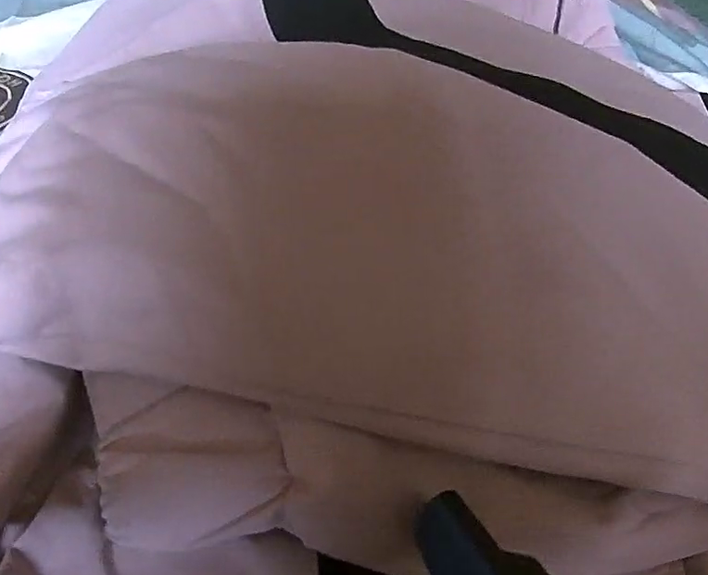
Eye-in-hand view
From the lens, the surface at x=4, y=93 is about 0.274 meters away.
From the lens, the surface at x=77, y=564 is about 0.111 meters away.
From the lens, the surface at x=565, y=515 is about 0.125 meters away.
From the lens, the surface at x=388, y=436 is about 0.118 meters away.
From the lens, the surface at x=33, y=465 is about 0.116 meters away.
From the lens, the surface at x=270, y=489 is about 0.111 meters away.
